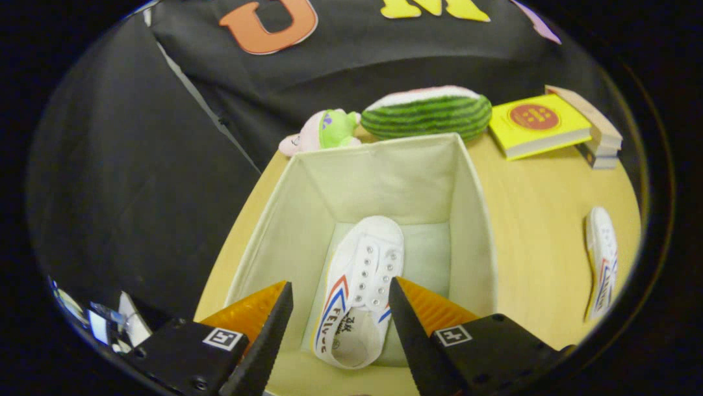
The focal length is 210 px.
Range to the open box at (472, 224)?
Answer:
about 6.5 inches
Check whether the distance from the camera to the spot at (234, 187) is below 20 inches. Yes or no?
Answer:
no
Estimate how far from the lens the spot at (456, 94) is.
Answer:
about 12.9 inches
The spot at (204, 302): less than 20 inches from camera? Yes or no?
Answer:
yes
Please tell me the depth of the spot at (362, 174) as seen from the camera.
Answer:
about 10.3 inches
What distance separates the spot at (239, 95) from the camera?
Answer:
about 23.1 inches
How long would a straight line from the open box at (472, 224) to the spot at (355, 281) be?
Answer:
about 5.9 inches
